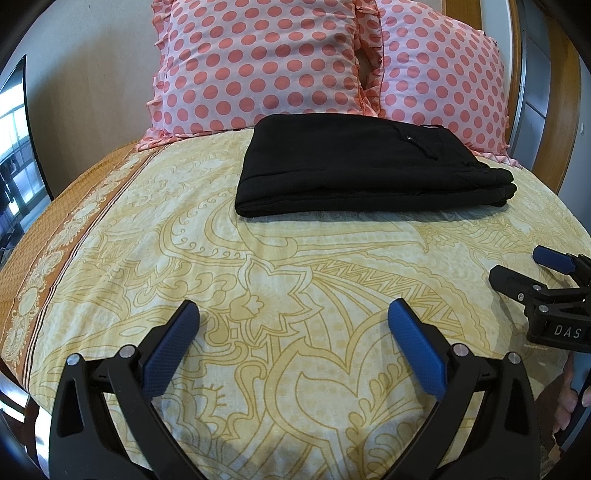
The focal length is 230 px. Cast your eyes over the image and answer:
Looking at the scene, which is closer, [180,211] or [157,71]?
[180,211]

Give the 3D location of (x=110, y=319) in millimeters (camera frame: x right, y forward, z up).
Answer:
(-120, 106, -50)

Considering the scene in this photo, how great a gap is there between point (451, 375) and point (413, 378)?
0.039m

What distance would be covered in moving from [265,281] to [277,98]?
359 mm

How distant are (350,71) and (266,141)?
0.288 metres

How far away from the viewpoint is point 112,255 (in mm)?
148

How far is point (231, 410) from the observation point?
8.0cm

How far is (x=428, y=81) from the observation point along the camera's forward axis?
1.025ft

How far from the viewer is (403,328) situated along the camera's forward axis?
3.56 inches

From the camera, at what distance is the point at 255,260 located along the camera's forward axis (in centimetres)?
14.7

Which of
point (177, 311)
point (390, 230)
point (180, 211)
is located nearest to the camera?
point (177, 311)

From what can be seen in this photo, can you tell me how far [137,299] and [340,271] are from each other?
0.438 ft

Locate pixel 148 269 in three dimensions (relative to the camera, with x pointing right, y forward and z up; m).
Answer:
(-0.105, 0.139, -0.019)

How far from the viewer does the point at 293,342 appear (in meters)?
0.106

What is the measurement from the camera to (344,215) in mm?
182

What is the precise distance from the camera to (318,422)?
7.6 cm

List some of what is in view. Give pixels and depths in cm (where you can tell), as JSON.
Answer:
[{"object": "wooden headboard", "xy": [558, 92]}, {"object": "yellow patterned bedspread", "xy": [296, 277], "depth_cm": 13.7}]

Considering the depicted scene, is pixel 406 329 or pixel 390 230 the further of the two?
pixel 390 230
